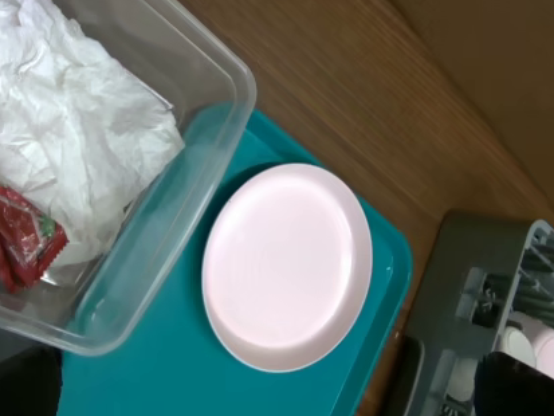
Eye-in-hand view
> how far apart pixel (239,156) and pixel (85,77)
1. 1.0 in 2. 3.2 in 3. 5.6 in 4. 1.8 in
3
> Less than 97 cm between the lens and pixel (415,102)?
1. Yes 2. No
1
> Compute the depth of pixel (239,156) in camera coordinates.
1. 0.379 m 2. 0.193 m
1
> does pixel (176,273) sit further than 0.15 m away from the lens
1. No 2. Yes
2
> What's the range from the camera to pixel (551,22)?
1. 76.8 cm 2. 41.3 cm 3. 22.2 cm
2
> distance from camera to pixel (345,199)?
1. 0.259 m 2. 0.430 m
2
